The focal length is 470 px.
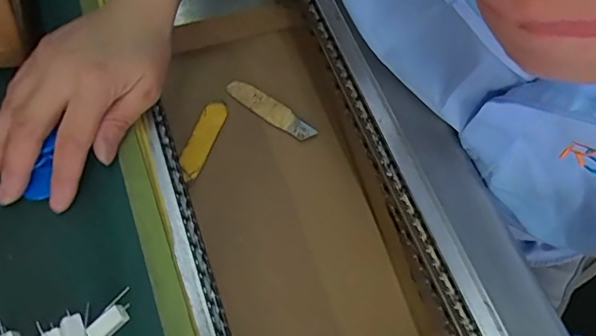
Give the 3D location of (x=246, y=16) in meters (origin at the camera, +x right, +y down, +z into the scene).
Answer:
(-0.052, -0.155, 0.482)

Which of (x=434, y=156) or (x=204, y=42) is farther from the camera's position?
(x=204, y=42)

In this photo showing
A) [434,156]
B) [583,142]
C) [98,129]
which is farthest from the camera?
[434,156]

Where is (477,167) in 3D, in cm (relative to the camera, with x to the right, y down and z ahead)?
(12.0, -0.1, 31.7)

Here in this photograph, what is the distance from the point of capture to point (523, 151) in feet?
0.926

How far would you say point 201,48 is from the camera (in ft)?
1.553

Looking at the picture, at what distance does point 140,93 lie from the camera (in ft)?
0.991

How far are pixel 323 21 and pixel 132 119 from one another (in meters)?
0.167

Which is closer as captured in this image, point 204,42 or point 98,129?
point 98,129

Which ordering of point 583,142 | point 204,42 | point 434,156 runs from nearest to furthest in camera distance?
point 583,142 → point 434,156 → point 204,42

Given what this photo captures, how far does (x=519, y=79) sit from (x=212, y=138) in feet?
0.910

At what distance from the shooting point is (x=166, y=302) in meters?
0.273

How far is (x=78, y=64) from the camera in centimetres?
28.8

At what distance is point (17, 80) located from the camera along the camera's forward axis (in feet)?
0.956

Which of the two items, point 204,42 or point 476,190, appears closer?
point 476,190

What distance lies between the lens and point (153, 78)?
1.007ft

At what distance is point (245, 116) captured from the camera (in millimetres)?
454

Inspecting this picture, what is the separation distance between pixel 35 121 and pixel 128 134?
5.4 centimetres

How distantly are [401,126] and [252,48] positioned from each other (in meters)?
0.221

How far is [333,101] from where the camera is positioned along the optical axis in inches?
17.90

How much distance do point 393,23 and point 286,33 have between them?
21.1 centimetres

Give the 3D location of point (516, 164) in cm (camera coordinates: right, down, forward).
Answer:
(13.4, -0.2, 29.1)

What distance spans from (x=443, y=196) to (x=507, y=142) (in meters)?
0.057
